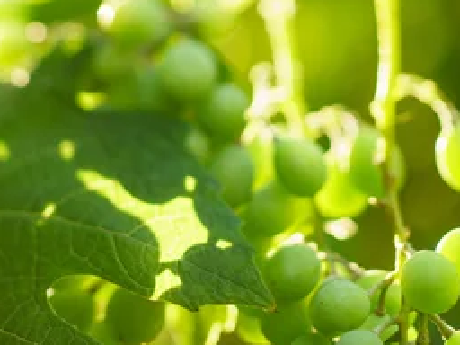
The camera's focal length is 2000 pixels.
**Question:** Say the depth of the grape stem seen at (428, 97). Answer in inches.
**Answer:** 19.1

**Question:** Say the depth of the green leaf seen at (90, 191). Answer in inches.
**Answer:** 18.7

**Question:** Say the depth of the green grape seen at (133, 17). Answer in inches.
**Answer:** 20.4

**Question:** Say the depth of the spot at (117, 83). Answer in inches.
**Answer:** 20.6

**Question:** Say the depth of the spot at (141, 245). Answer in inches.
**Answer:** 17.8

